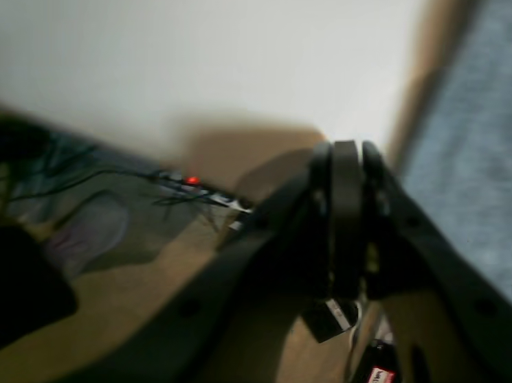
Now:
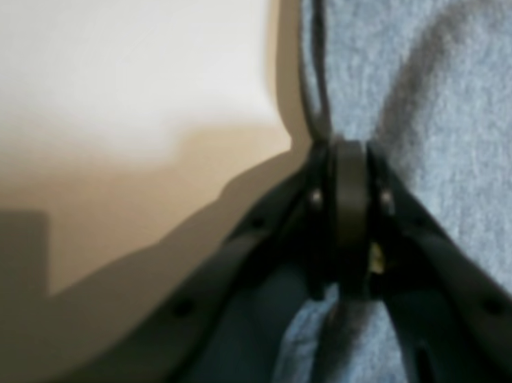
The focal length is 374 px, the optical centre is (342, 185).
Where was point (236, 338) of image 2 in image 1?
on the gripper
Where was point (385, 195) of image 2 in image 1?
on the gripper
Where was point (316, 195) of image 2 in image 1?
on the gripper
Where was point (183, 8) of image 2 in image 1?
out of view
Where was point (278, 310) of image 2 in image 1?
on the gripper
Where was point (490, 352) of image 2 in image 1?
on the gripper
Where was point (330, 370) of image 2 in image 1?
out of view
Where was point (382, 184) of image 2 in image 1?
on the gripper
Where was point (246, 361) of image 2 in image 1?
on the gripper
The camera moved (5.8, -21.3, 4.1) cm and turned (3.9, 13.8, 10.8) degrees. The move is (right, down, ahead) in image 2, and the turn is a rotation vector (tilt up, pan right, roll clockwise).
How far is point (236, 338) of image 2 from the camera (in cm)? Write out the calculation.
Same point in image 1: it moves with the camera, so can't triangulate
Estimated depth: about 6.8 cm
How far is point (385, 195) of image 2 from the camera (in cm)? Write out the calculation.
Same point in image 1: it moves with the camera, so can't triangulate
Estimated depth: about 9.5 cm
